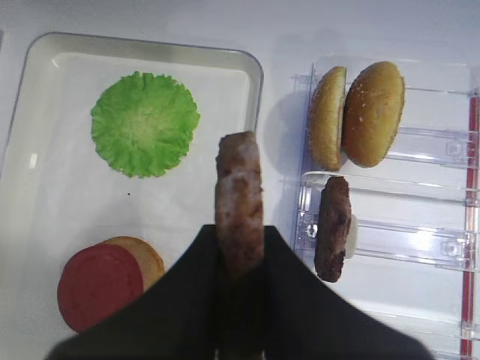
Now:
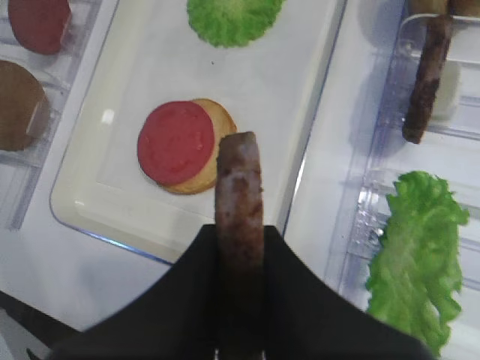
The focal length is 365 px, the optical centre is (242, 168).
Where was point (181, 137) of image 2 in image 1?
[107, 285]
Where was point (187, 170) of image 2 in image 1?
hidden
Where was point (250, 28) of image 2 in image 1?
[164, 158]
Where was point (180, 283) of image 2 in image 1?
on the gripper
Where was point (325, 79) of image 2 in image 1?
hidden
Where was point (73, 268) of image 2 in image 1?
out of view
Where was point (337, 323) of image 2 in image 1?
on the gripper
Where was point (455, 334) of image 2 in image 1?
out of view
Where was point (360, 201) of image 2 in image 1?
hidden
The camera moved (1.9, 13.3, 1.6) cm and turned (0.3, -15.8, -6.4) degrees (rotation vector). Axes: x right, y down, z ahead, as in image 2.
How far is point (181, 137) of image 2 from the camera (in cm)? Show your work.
Same point in image 1: (107, 285)
Lens distortion: small
With the camera's turn undone = (107, 285) rotated by (-0.3, 15.8, 6.4) degrees = (202, 270)
Disparity in y = 270 − 137 = 133 px
Pixels from centre = 270 − 168 = 102 px
Depth = (focal length × move down − pixels from centre × move ahead) / disparity = (365 × 13.3 − 102 × 1.6) / 133 = (4854.5 − 163.2) / 133 = 4691.3 / 133 = 35.3 cm
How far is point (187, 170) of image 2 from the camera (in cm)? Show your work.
Same point in image 1: hidden, so can't triangulate
Estimated depth ≈ 34.3 cm
